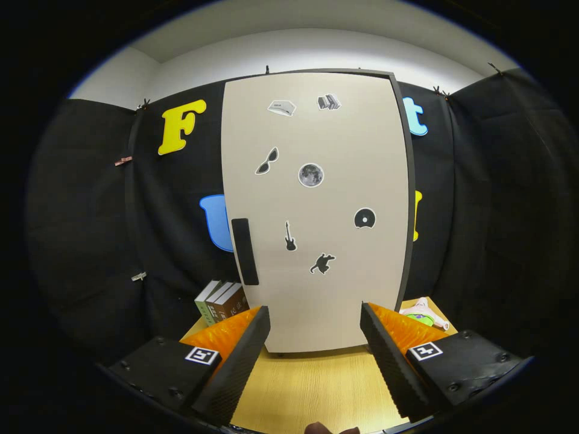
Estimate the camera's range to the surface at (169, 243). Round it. 83 cm
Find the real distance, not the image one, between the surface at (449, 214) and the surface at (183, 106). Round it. 145 cm
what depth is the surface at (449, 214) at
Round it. 74 cm
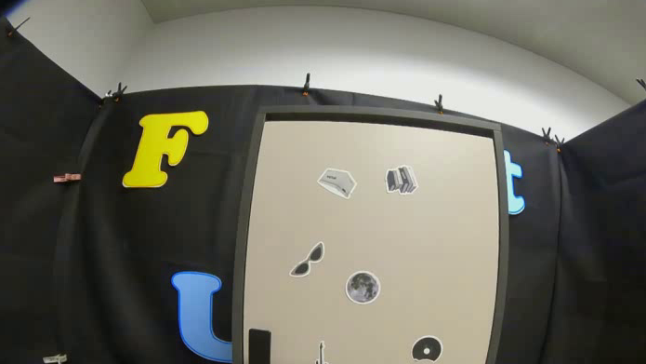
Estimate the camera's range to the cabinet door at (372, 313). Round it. 35 cm
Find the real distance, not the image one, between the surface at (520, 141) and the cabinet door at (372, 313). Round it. 109 cm
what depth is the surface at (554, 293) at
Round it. 84 cm
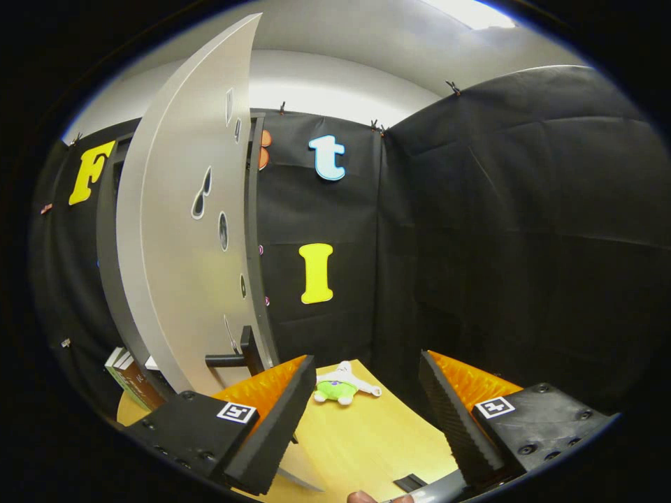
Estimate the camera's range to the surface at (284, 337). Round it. 109 cm
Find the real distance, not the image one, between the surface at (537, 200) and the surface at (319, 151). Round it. 100 cm
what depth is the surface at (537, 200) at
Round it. 47 cm
